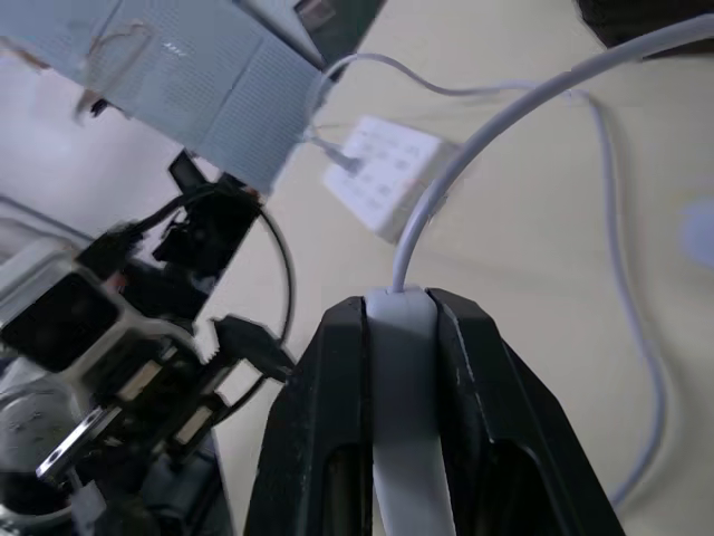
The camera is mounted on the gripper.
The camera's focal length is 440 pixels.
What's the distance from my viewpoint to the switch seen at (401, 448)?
Approximately 8.3 centimeters

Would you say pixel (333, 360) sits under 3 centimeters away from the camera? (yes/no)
No

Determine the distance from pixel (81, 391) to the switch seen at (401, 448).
Approximately 18.3 centimeters

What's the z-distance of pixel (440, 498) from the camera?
Approximately 8.4 centimeters

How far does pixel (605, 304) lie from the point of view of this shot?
Approximately 19.9 centimeters

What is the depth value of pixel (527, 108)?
Approximately 8.7 centimeters

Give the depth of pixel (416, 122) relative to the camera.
Approximately 41.7 centimeters

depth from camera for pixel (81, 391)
Approximately 20.4 centimeters

